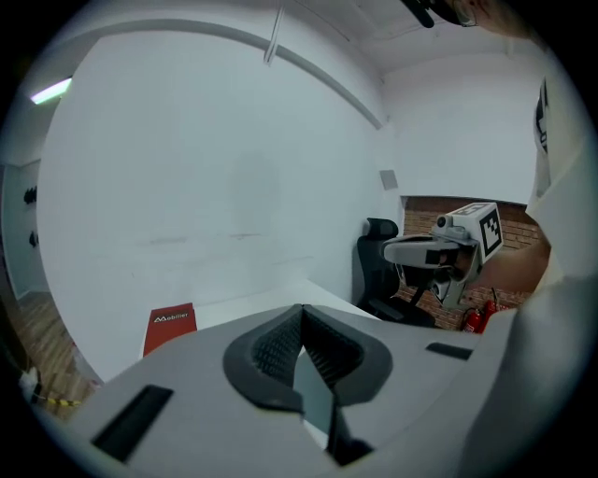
The depth of point (x=363, y=119) is 95.9 cm.
The depth of point (x=384, y=133) is 110.1 cm.
The depth of point (x=186, y=282) is 44.8 cm.
The depth of point (x=413, y=251) is 15.6 cm.
The depth of point (x=228, y=133) is 45.3 cm.
The depth of point (x=173, y=261) is 41.4 cm.
The real-world distance between point (x=173, y=261) and point (x=363, y=119) is approximately 161.1 cm.
In this image, the depth of point (x=342, y=249) is roughly 98.1 cm.
